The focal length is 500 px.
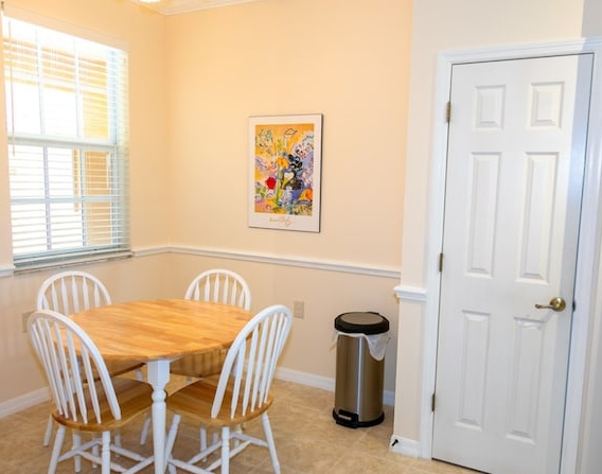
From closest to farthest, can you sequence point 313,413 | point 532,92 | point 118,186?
point 532,92 → point 313,413 → point 118,186

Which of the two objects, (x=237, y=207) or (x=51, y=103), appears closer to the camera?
(x=51, y=103)

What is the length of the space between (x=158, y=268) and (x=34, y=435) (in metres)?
1.63

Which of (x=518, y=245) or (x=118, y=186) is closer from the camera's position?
(x=518, y=245)

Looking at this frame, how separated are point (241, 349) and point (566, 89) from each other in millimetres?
1885

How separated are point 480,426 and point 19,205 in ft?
9.91

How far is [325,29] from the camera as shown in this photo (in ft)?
11.3

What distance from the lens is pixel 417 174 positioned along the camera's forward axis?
8.69ft

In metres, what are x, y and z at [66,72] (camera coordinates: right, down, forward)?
(-1.60, -1.12, 3.41)

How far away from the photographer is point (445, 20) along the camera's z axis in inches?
98.5

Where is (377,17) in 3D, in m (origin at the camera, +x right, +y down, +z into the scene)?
(0.50, -1.42, 3.25)

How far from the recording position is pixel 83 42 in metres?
3.50

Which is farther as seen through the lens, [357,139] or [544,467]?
[357,139]

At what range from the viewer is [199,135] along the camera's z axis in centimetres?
407

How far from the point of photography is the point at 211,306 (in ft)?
9.63

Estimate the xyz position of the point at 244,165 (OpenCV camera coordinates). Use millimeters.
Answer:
(-439, -549, 3872)

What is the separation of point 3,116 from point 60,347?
1727mm

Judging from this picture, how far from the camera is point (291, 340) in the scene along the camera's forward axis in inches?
149

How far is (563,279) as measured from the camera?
7.81 feet

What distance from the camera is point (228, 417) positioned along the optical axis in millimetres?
2218

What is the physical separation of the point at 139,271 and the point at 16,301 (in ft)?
3.35

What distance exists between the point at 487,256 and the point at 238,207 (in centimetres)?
203

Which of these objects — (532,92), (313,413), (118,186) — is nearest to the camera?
(532,92)
